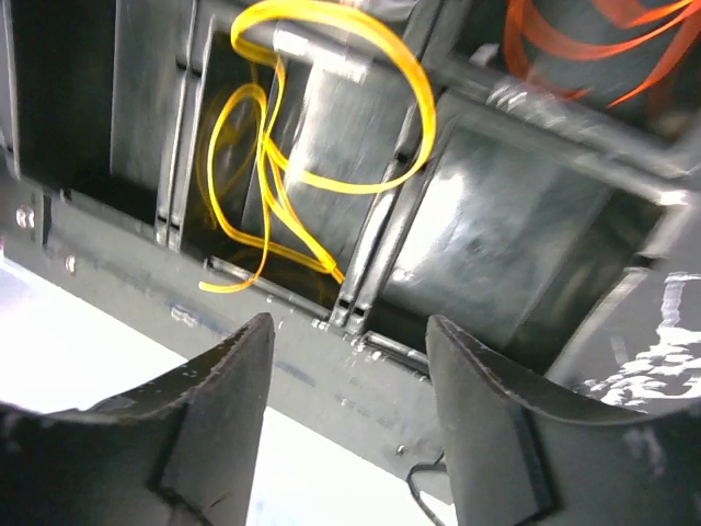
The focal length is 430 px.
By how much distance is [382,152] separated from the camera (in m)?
0.28

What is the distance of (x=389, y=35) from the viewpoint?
6.89 inches

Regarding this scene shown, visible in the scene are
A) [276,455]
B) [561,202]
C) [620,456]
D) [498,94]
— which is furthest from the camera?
[276,455]

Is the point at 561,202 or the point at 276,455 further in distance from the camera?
the point at 276,455

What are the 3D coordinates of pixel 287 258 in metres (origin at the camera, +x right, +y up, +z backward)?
(-0.052, 0.007, -0.330)

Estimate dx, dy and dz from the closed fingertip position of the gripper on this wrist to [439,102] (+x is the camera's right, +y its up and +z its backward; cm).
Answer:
(3.9, 9.2, -3.9)

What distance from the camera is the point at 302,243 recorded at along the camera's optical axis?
0.33m

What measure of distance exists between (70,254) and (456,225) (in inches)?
13.91

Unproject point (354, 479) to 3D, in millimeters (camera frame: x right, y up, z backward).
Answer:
(0, -211, -426)

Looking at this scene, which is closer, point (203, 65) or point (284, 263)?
point (203, 65)

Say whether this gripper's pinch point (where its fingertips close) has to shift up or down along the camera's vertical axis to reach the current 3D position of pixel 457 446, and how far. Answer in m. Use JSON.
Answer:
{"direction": "down", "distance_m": 0.024}

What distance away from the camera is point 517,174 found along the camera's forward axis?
264 millimetres

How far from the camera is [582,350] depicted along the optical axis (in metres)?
0.22

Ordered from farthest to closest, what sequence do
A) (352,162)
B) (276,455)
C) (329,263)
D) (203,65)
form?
(276,455) > (329,263) > (352,162) > (203,65)

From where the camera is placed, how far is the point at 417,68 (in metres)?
0.18

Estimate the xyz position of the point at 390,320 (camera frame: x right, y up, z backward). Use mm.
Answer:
(26, -38, -309)

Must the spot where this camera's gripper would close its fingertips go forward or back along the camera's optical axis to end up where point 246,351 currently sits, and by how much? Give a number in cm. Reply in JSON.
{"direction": "back", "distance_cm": 4.0}

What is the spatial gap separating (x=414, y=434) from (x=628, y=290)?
23.2 centimetres

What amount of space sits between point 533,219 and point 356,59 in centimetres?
15.3

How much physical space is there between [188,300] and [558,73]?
0.33 m

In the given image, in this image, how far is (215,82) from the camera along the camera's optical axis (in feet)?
0.73

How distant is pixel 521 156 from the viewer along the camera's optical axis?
25.9 centimetres

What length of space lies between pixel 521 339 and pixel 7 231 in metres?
0.47

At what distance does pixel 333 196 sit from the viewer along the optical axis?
0.991ft

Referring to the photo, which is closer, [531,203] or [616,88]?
[616,88]

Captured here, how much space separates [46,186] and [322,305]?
213 millimetres

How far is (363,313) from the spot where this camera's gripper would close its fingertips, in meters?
0.10
